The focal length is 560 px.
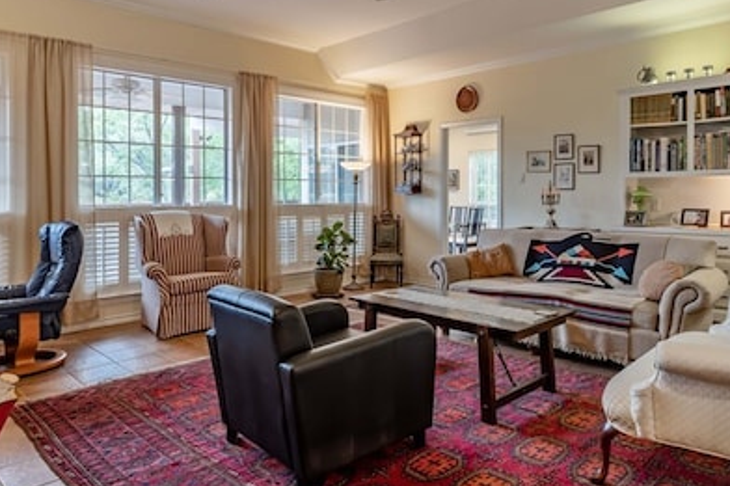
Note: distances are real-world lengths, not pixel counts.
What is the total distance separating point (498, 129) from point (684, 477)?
169 inches

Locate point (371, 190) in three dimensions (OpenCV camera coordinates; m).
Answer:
(0.10, -0.70, 7.25)

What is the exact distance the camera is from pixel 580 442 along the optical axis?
2.70m

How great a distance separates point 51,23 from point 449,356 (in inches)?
168

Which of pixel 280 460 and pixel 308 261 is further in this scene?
pixel 308 261

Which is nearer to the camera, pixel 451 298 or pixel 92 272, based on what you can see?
pixel 451 298

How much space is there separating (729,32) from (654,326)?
2663 millimetres

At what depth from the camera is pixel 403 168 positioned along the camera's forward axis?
7.13 meters

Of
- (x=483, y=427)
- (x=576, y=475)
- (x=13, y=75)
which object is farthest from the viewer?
(x=13, y=75)

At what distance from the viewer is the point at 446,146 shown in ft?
22.0

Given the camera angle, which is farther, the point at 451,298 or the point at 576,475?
the point at 451,298

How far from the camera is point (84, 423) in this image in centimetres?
309

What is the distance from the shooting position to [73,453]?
9.07 ft

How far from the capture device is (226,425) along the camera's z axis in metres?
2.86

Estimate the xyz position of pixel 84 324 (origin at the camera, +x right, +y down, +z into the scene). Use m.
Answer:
(-2.41, 0.69, 5.01)

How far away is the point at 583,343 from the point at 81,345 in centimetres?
379

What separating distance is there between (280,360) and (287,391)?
12 cm

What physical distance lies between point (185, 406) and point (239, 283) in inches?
101

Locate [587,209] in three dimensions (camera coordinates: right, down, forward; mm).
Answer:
(2175, -338, 5324)

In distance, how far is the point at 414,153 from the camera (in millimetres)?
6933

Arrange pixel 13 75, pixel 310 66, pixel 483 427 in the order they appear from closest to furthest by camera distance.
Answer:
1. pixel 483 427
2. pixel 13 75
3. pixel 310 66

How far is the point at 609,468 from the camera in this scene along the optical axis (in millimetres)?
2438

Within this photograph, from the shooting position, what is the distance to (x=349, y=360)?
2.31m
